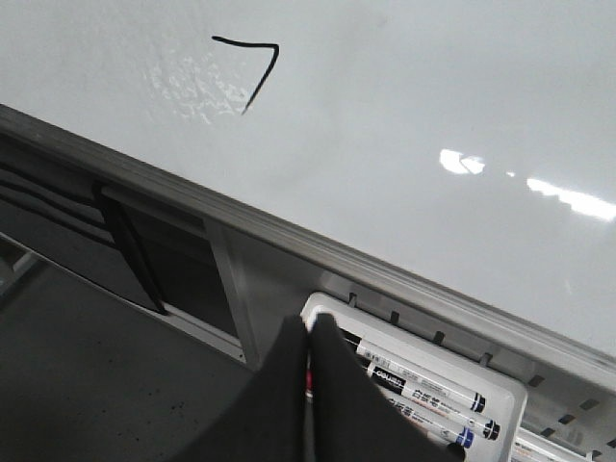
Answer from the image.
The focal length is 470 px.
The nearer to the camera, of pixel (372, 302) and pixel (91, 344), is pixel (372, 302).
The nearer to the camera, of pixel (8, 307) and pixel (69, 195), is pixel (69, 195).
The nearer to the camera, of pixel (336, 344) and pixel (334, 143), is pixel (336, 344).
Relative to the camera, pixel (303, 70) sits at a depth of 29.4 cm.
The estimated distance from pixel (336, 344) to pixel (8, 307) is 142.3 cm.
